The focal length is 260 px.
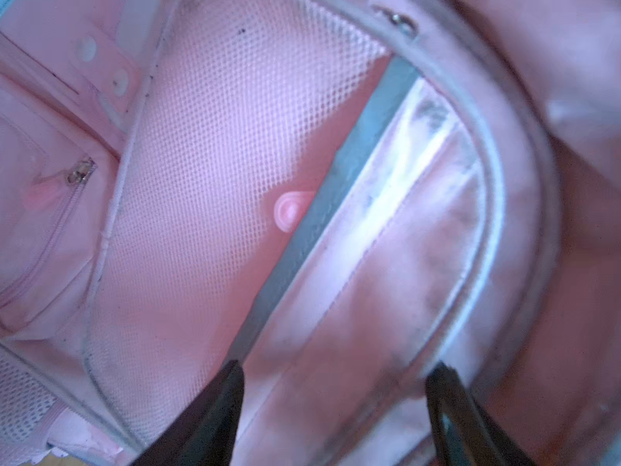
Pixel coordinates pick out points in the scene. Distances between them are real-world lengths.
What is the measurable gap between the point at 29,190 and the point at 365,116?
21.2 centimetres

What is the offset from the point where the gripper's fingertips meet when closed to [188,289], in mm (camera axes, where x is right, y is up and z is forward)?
(-65, 23, 35)

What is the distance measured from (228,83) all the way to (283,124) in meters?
0.03

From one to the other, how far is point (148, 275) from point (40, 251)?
0.270ft

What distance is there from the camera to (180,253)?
4.90 inches

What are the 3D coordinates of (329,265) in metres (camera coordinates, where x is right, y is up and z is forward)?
(0.007, -0.010, 0.091)

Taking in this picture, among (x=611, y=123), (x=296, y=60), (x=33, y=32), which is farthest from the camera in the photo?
(x=33, y=32)

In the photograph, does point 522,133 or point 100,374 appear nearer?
point 522,133

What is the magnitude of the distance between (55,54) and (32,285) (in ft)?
0.42

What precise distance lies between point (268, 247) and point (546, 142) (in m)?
0.10

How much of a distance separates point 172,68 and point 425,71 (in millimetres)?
97

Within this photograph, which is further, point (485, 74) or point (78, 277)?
point (78, 277)

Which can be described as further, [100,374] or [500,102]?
[100,374]

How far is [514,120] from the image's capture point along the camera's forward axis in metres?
0.07

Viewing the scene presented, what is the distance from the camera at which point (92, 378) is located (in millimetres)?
180

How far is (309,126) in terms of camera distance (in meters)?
0.09

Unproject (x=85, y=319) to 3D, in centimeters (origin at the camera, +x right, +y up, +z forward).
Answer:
(-13.8, -5.0, 17.7)

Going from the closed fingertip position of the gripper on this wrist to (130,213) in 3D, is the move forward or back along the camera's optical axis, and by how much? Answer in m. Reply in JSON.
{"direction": "forward", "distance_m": 0.042}

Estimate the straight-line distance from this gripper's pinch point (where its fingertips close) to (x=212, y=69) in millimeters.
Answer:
113

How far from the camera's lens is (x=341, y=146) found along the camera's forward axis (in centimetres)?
8.0

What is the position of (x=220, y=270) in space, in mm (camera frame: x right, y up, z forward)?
(-38, -15, 117)

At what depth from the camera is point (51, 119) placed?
170 millimetres

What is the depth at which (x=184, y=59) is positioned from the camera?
0.338 feet

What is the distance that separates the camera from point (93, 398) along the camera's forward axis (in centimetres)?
17.5

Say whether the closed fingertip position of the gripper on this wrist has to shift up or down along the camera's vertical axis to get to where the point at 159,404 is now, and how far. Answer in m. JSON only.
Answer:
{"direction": "down", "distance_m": 0.041}

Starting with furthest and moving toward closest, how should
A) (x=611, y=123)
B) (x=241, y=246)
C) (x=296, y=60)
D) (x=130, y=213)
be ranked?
(x=130, y=213) > (x=241, y=246) > (x=296, y=60) > (x=611, y=123)

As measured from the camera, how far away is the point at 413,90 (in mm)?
67
